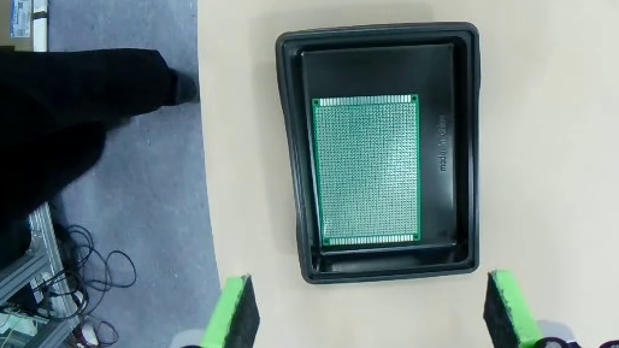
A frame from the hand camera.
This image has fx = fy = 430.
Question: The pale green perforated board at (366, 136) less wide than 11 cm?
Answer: yes

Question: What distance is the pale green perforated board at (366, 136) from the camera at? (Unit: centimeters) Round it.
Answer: approximately 33 cm

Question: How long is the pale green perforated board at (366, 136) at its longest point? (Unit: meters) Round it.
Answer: approximately 0.12 m

